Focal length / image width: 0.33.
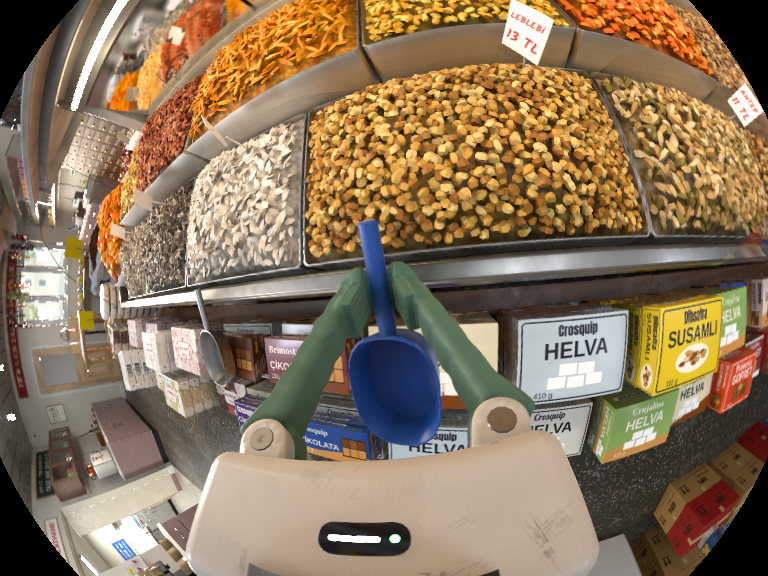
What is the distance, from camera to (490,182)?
0.195 metres

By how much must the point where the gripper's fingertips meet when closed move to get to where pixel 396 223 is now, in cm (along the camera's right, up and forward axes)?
(1.5, 6.1, 6.5)

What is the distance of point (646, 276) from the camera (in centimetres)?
36.0

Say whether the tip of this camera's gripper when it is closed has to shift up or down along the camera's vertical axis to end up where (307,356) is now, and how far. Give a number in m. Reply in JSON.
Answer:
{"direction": "down", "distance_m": 0.032}

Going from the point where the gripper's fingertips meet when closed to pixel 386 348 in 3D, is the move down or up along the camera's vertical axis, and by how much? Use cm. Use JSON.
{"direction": "down", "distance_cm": 5.4}

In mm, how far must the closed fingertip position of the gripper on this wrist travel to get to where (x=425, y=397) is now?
117

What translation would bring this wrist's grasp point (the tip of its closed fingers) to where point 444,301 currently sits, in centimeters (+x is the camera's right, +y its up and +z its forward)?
(13.1, -3.0, 34.9)

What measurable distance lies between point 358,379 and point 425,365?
5.8 centimetres

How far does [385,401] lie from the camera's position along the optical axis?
22.8 centimetres

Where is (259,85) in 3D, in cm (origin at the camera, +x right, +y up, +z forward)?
(-18.5, 30.1, 25.8)

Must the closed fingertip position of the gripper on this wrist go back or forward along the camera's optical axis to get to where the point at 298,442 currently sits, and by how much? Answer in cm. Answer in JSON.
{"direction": "back", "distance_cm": 10.1}

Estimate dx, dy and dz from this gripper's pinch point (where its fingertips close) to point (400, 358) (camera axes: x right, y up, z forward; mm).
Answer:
(17, -62, 35)

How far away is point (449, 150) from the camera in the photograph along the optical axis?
0.205 metres

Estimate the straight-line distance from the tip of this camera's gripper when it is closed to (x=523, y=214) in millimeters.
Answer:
147

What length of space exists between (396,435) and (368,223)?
0.186m

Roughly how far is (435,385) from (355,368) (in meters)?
0.071

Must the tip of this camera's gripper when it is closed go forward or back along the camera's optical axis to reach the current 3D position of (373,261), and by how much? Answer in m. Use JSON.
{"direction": "back", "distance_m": 0.021}

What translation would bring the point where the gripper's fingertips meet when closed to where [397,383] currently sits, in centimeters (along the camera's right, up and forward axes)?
(1.5, -8.9, 4.4)

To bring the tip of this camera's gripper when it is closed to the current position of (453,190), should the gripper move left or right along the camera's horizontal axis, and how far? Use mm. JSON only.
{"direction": "right", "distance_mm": 66}

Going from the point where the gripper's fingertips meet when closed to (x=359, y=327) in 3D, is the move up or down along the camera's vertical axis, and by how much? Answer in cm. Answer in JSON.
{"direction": "down", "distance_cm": 2.5}
